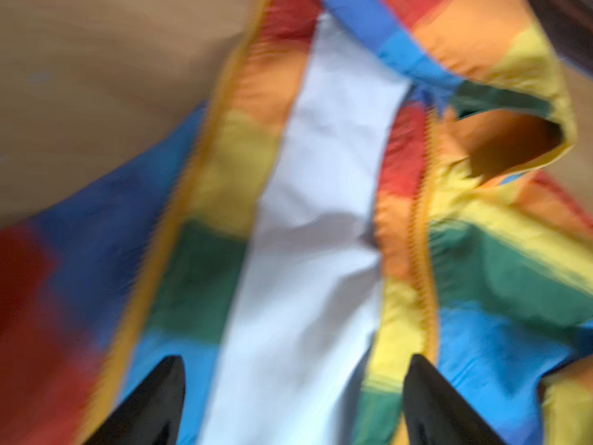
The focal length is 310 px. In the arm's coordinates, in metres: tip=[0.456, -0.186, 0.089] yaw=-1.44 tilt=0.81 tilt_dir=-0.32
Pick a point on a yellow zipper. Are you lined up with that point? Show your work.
Yellow zipper: at (422, 223)
Spot straight below the gripper: (237, 343)
Offset right in the picture ≈ 0.123 m
Offset up in the picture ≈ 0.060 m
Picture right, in the arm's axes = (cos(yaw), sin(yaw)) = (cos(-1.44), sin(-1.44)) = (0.130, -0.991)
Picture up, in the arm's axes = (-sin(yaw), cos(yaw)) = (0.991, 0.130)
Move = offset right · picture right + offset up · picture up = 0.123 · (0.130, -0.991) + 0.060 · (0.991, 0.130) = (0.075, -0.114) m
New position = tip + move = (0.456, -0.186) + (0.075, -0.114) = (0.531, -0.300) m
Length of the move = √(0.075² + (-0.114)²) = 0.136 m
Lined up (within 0.02 m)? 0.136 ≥ 0.02, so no
